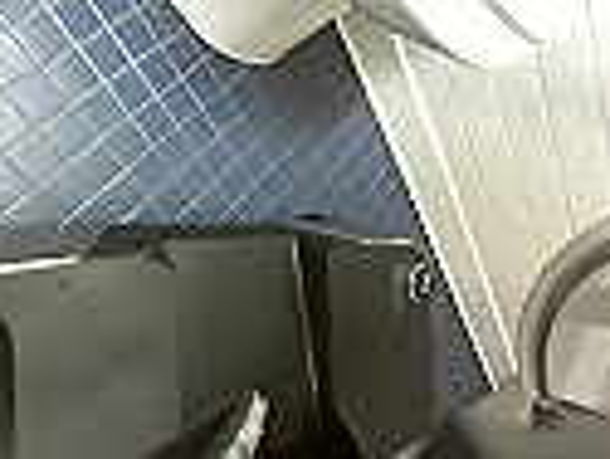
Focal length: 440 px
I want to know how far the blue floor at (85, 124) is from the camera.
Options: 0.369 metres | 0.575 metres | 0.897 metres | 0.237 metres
0.575 metres
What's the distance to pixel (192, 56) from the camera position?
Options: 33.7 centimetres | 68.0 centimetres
68.0 centimetres
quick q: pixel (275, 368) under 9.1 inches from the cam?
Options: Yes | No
No
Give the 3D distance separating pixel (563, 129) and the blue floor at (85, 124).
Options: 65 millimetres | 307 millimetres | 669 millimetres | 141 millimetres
669 millimetres
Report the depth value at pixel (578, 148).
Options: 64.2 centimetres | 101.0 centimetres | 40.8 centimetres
64.2 centimetres
